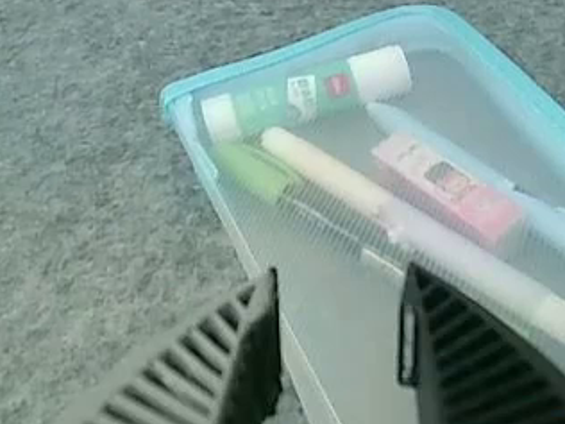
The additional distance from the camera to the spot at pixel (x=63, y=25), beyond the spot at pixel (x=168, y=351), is 10 inches.
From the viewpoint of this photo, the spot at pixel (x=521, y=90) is 11 inches away.
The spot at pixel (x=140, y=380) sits 4 inches from the camera.
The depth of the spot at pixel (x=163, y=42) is 14 inches.
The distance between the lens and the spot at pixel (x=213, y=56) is 13 inches.
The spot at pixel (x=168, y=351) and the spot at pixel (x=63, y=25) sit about 12 inches from each other.
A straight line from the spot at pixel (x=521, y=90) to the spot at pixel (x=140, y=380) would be 8 inches long.
